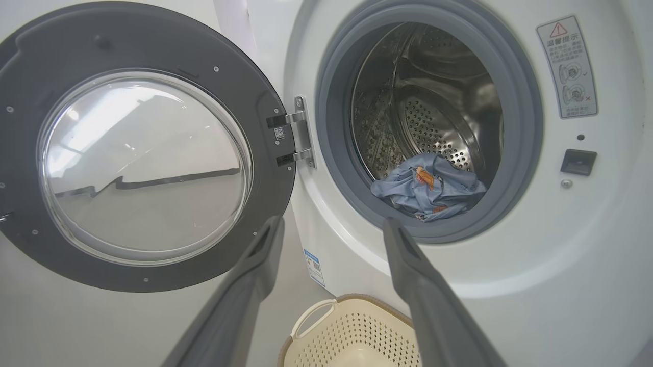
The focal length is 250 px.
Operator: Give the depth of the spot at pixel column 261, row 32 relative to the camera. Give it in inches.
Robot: about 17.3 in
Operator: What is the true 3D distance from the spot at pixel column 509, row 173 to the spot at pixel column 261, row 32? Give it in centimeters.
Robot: about 45.1 cm
